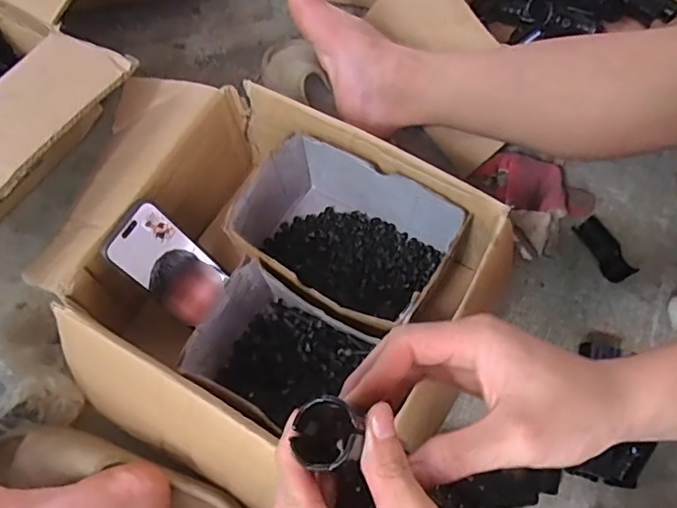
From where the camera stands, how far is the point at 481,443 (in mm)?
263

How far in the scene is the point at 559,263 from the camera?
0.64 metres

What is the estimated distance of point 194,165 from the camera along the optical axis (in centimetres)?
59.7

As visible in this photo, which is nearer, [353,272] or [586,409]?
[586,409]

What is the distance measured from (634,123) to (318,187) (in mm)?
341

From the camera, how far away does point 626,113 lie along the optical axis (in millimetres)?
506

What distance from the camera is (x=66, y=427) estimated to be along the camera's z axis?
55.0cm

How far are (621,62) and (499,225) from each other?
0.578 ft

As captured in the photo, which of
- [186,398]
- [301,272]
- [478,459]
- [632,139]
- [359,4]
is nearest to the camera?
[478,459]

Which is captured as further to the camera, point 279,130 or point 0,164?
point 279,130

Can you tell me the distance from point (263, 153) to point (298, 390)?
29.3 cm

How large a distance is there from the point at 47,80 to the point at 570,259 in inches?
23.65

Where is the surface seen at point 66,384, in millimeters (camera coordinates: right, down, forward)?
(-270, 130, 553)

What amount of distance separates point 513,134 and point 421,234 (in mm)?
144

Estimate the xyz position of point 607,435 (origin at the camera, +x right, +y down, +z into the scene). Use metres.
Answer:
(0.134, 0.090, 0.269)

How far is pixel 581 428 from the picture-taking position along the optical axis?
0.867 ft

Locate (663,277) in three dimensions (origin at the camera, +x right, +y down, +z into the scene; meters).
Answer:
(0.372, 0.027, 0.624)

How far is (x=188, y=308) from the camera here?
1.903 ft

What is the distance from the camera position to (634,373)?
0.28 m

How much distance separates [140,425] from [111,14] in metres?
0.64

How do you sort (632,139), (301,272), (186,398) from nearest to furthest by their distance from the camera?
(186,398) → (632,139) → (301,272)

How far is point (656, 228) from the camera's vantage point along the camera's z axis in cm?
65.1
